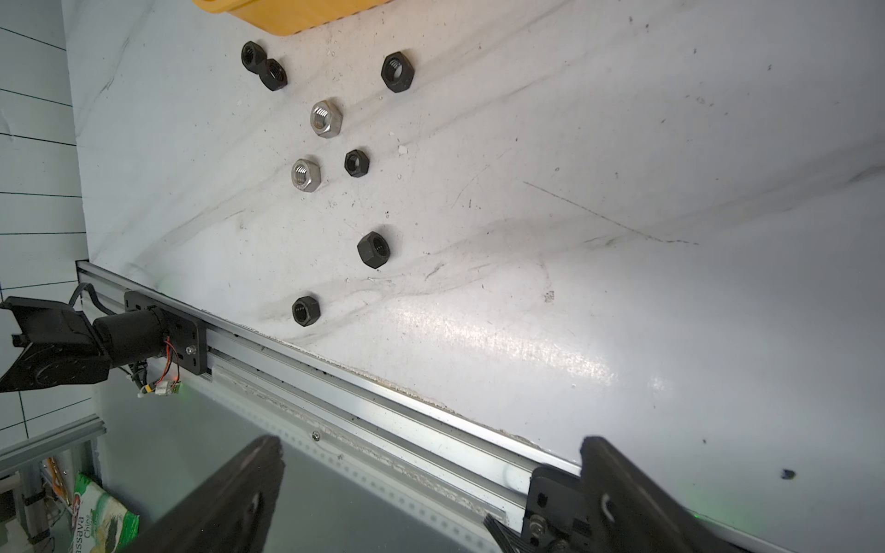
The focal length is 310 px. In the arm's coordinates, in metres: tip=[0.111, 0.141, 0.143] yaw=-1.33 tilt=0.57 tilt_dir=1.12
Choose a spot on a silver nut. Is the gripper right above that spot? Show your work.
Silver nut: at (324, 114)
Spot straight below the gripper: (518, 334)
Gap right in the image ≈ -0.164 m
Gap up in the image ≈ 0.158 m
Image right, in the arm's axes = (cos(yaw), sin(yaw)) = (cos(-1.33), sin(-1.33)) = (0.238, -0.971)
Image up, in the arm's axes = (-sin(yaw), cos(yaw)) = (0.971, 0.238)
Move = gap right × image right + gap up × image up = -0.164 × (0.238, -0.971) + 0.158 × (0.971, 0.238) = (0.114, 0.197) m
Goal = tip + move = (0.111, 0.141) + (0.114, 0.197) = (0.225, 0.338) m
Length of the move = √(0.114² + 0.197²) = 0.228 m
Lined up (within 0.02 m)? 0.228 ≥ 0.02, so no
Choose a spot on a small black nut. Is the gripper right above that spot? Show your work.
Small black nut: at (305, 308)
Spot straight below the gripper: (518, 334)
Gap right in the image ≈ -0.199 m
Gap up in the image ≈ -0.002 m
Image right, in the arm's axes = (cos(yaw), sin(yaw)) = (cos(-1.33), sin(-1.33)) = (0.238, -0.971)
Image up, in the arm's axes = (-sin(yaw), cos(yaw)) = (0.971, 0.238)
Move = gap right × image right + gap up × image up = -0.199 × (0.238, -0.971) + (-0.002) × (0.971, 0.238) = (-0.049, 0.193) m
Goal = tip + move = (0.111, 0.141) + (-0.049, 0.193) = (0.062, 0.334) m
Length of the move = √((-0.049)² + 0.193²) = 0.199 m
Lined up (within 0.02 m)? 0.199 ≥ 0.02, so no
